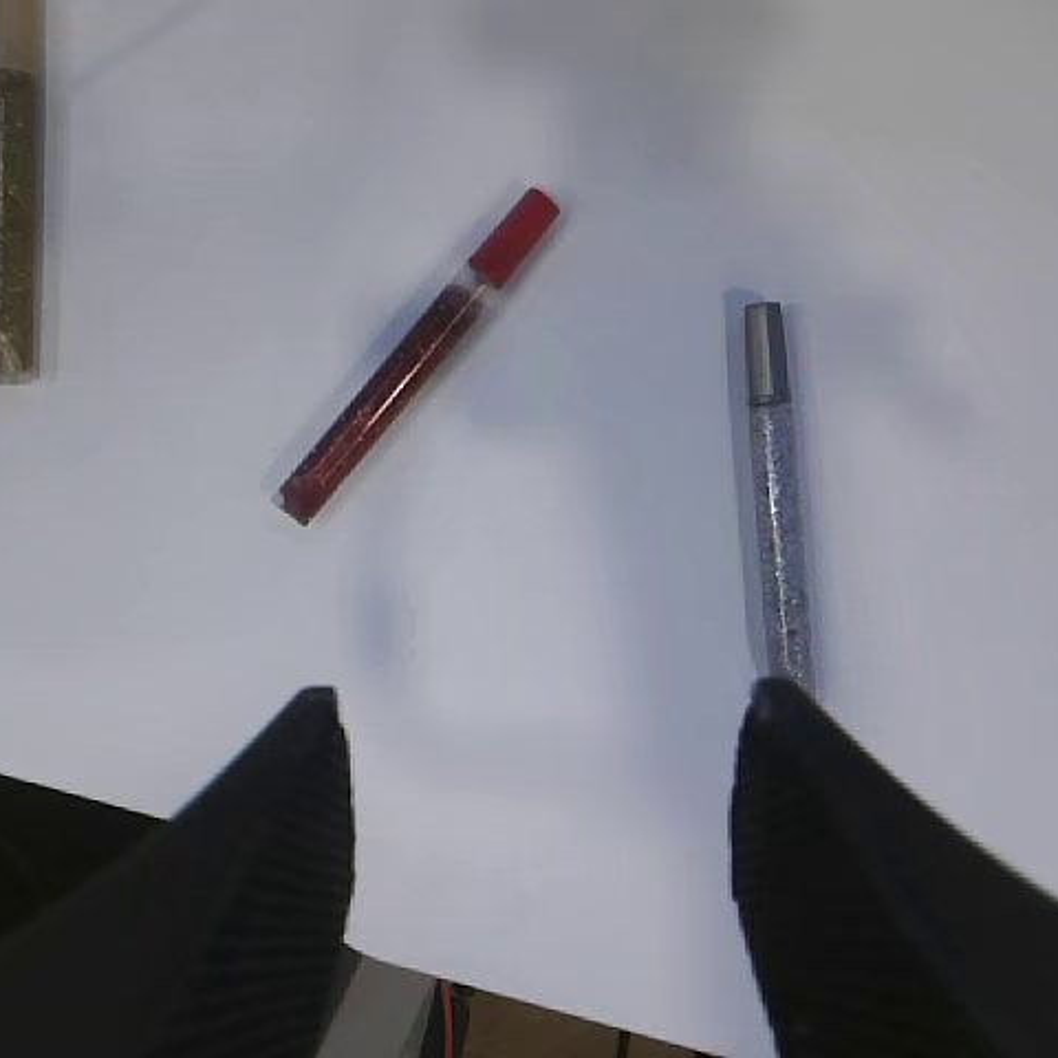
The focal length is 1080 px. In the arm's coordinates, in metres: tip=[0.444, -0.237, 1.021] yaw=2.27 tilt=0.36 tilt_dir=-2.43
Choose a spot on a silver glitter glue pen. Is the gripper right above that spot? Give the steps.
Silver glitter glue pen: at (770, 386)
Going straight down, the gripper lands at: (526, 515)
Error right in the image ≈ 0.077 m
Error up in the image ≈ 0.041 m
Image right, in the arm's axes = (cos(yaw), sin(yaw)) = (cos(2.27), sin(2.27)) = (-0.644, 0.765)
Image up, in the arm's axes = (-sin(yaw), cos(yaw)) = (-0.765, -0.644)
Move = error right · image right + error up · image up = 0.077 · (-0.644, 0.765) + 0.041 · (-0.765, -0.644) = (-0.081, 0.033) m
Target = tip + move = (0.444, -0.237) + (-0.081, 0.033) = (0.363, -0.204) m
Length of the move = √((-0.081)² + 0.033²) = 0.087 m
Lined up (within 0.02 m)? 0.087 ≥ 0.02, so no
